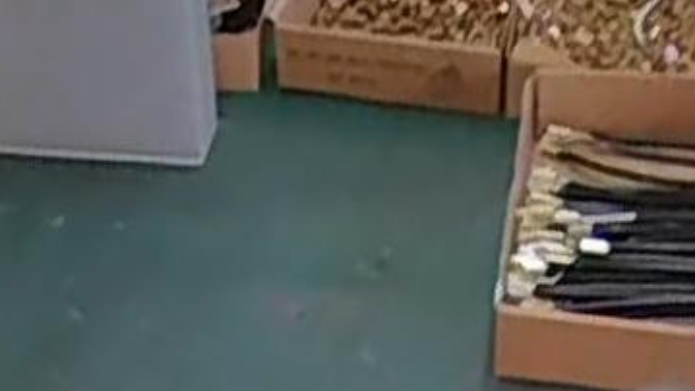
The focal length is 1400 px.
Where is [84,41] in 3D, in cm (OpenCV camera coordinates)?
(-17.4, -10.2, 93.1)

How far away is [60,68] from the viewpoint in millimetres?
946

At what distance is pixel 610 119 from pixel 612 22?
4.03 inches

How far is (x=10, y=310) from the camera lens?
0.858m

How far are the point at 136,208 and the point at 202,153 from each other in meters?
0.070

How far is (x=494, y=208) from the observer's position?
0.918 metres

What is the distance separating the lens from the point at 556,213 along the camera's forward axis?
875 millimetres

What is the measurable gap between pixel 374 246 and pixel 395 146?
11.7cm

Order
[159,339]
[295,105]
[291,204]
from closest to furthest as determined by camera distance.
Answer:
1. [159,339]
2. [291,204]
3. [295,105]

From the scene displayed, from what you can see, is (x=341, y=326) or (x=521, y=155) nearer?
(x=341, y=326)

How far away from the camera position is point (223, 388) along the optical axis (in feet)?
2.590

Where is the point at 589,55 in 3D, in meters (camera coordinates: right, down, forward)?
(0.175, -0.101, 1.014)

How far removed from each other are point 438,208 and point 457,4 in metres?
0.242

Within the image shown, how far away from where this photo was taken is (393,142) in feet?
3.296

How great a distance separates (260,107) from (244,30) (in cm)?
6.2

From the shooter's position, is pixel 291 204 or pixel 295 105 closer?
pixel 291 204

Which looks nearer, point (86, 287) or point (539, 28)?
point (86, 287)

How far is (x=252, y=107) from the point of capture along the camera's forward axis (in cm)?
103.6

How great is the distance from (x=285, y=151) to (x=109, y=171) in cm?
12.4

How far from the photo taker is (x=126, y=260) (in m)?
0.885

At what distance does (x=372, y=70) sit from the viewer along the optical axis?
1020 millimetres

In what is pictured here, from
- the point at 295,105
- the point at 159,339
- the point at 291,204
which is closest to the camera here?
the point at 159,339

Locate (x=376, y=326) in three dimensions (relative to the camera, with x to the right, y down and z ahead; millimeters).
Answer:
(17, 78, 842)
